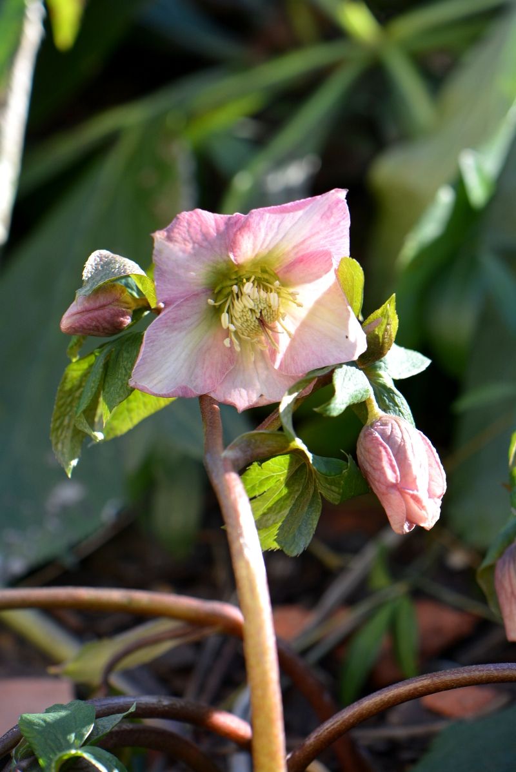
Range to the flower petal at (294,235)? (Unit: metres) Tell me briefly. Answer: The camera is 0.315 m from the flower petal at (294,235).
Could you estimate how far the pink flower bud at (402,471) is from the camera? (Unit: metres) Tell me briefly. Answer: The camera is 0.295 m from the pink flower bud at (402,471).
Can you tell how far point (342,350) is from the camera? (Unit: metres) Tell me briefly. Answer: Estimated at 0.303 m.
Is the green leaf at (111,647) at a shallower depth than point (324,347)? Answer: no
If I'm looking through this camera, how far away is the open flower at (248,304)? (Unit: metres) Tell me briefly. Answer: The depth is 0.322 m.
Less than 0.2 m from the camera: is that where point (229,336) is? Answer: no
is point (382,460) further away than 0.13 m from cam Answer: yes
